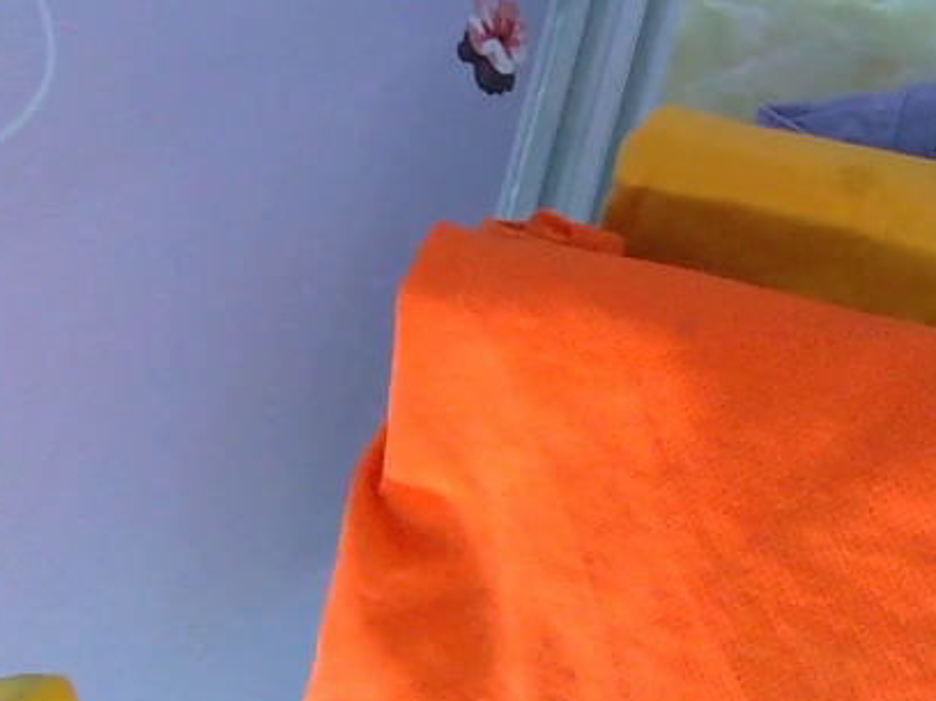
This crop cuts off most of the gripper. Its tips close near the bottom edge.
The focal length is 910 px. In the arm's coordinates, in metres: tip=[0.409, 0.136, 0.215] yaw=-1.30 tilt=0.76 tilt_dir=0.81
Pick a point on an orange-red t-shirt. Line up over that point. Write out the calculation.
Orange-red t-shirt: at (748, 594)
Going straight down, the gripper lands at: (745, 589)
Error right in the image: about 0.001 m
Error up in the image: about 0.000 m
Image right, in the arm's axes = (cos(yaw), sin(yaw)) = (cos(-1.30), sin(-1.30)) = (0.267, -0.964)
Image up, in the arm's axes = (-sin(yaw), cos(yaw)) = (0.964, 0.267)
Move = error right * image right + error up * image up = 0.001 * (0.267, -0.964) + 0.000 * (0.964, 0.267) = (0.000, -0.001) m
Target = tip + move = (0.409, 0.136) + (0.000, -0.001) = (0.409, 0.135) m
Length of the move = sqrt(0.000^2 + (-0.001)^2) = 0.001 m
Lined up before the move (within 0.02 m)? 0.001 < 0.02, so yes
